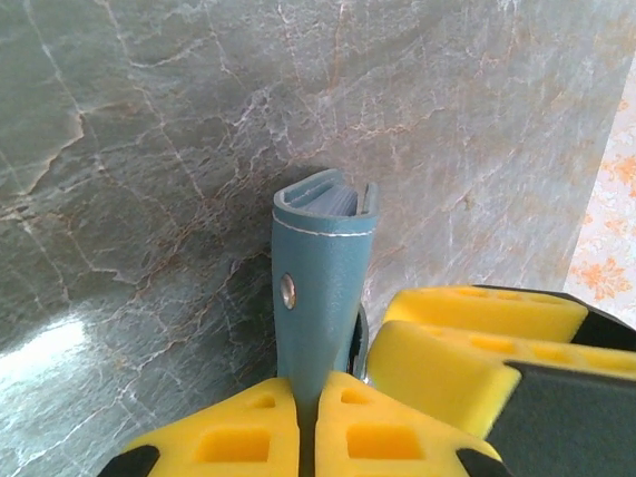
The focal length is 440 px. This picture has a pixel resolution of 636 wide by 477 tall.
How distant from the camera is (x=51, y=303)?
9.2cm

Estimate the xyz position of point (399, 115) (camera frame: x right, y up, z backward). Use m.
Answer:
(0.031, 0.048, -0.171)

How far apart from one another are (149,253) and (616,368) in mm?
111

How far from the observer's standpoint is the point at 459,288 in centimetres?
16.4

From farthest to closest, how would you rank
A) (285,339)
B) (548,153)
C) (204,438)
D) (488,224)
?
(548,153) → (488,224) → (285,339) → (204,438)

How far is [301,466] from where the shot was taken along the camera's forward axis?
0.273ft

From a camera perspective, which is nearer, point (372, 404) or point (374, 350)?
point (372, 404)

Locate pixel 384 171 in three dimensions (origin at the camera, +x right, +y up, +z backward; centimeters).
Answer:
(2.6, 2.7, -17.5)

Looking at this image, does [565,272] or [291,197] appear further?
[565,272]

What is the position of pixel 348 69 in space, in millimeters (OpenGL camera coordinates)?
(10, 54, -141)

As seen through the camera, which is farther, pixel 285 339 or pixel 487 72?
pixel 487 72

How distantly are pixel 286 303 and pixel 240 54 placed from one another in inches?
2.54

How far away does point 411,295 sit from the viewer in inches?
6.01

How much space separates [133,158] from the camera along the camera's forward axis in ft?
0.315

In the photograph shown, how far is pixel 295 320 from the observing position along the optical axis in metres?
0.086

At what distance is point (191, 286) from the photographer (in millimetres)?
119

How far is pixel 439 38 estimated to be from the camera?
6.93 inches

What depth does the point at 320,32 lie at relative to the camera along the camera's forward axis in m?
0.127

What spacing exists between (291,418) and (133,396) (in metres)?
0.064

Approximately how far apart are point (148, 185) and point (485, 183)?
8.25 inches

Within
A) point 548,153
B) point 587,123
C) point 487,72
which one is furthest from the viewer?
point 587,123

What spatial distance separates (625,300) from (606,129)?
0.701 ft
